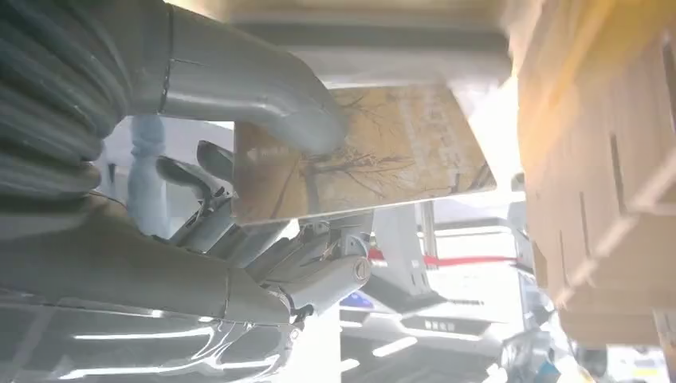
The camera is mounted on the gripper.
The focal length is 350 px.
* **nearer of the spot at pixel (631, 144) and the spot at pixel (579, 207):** The spot at pixel (631, 144).
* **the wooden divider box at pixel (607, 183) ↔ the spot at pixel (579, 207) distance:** 2 centimeters.
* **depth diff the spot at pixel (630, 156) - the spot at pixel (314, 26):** -5 centimeters.
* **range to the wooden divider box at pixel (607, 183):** 10 centimeters.
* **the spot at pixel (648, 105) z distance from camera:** 8 centimeters.
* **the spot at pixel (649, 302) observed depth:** 14 centimeters.
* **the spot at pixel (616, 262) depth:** 12 centimeters.
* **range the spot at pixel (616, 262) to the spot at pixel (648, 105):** 7 centimeters.
